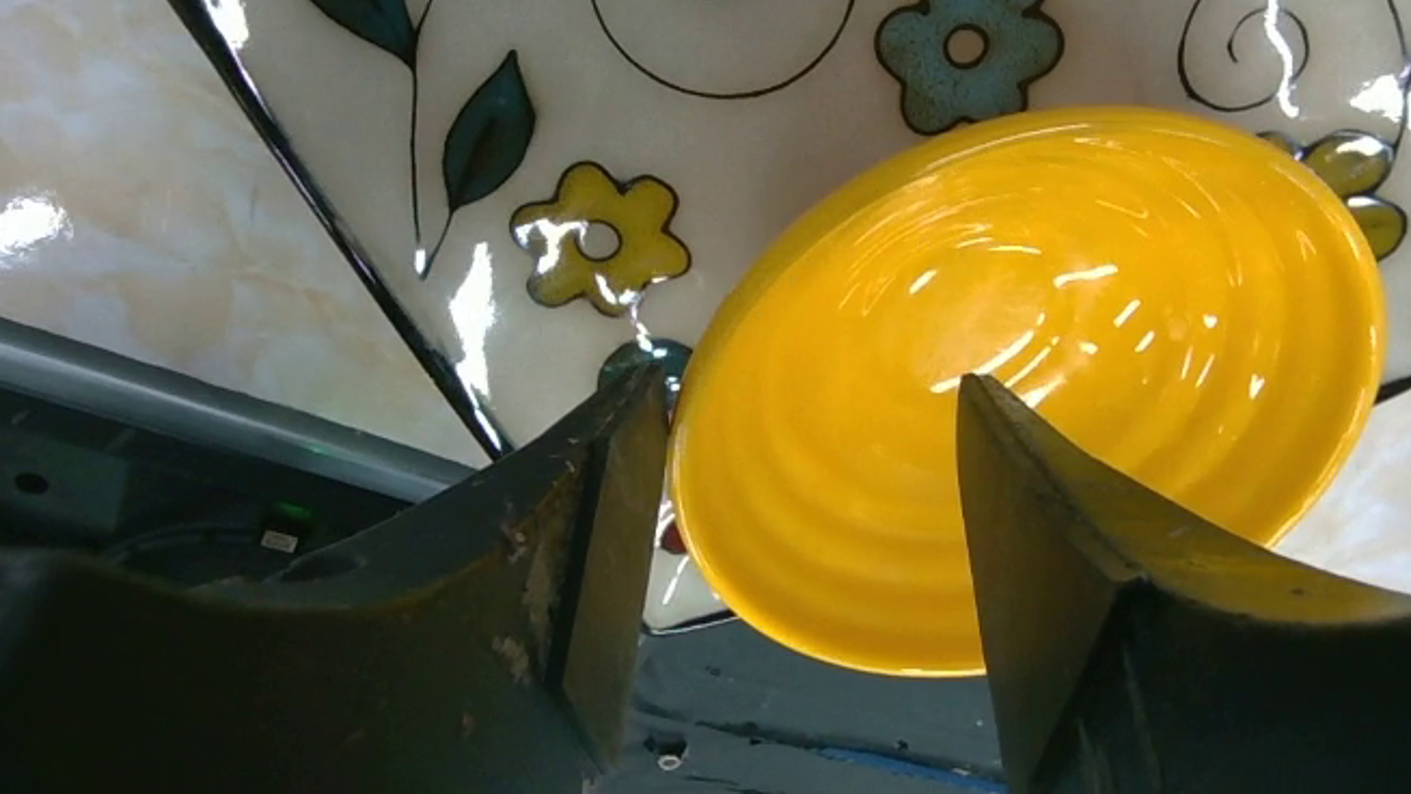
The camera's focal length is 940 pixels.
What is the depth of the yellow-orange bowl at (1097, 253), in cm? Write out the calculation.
Physical span ~ 12.2 cm
Edges: (682, 529), (1353, 227)
Span in pixels = sqrt((1353 - 682)**2 + (529 - 227)**2) = 736 px
Depth = focal length * physical span / span in pixels = 940 * 12.2 / 736 = 15.6 cm
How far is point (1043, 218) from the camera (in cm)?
16.8
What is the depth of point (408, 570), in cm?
7.1
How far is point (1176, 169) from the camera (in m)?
0.155
